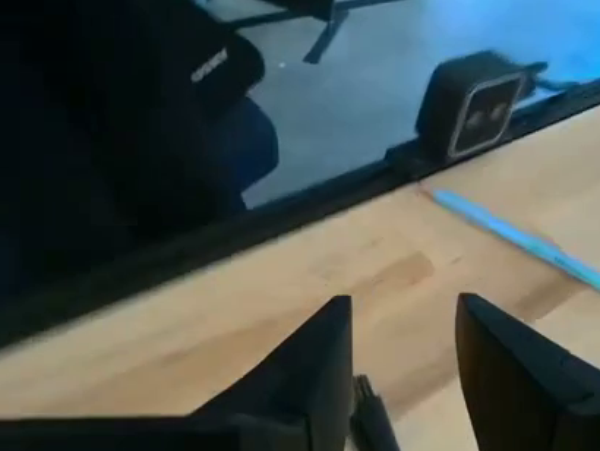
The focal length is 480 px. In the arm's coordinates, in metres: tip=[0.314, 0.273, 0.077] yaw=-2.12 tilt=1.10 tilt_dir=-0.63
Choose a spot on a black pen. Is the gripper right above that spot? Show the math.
Black pen: pixel (379, 444)
Going straight down, the gripper lands at: (348, 437)
Offset right in the image ≈ 0.010 m
Offset up in the image ≈ -0.003 m
Image right, in the arm's axes = (cos(yaw), sin(yaw)) = (cos(-2.12), sin(-2.12)) = (-0.522, -0.853)
Image up, in the arm's axes = (-sin(yaw), cos(yaw)) = (0.853, -0.522)
Move = offset right * image right + offset up * image up = 0.010 * (-0.522, -0.853) + (-0.003) * (0.853, -0.522) = (-0.008, -0.007) m
Goal = tip + move = (0.314, 0.273) + (-0.008, -0.007) = (0.306, 0.266) m
Distance to move = sqrt((-0.008)^2 + (-0.007)^2) = 0.011 m
Lined up (within 0.02 m)? 0.011 < 0.02, so yes
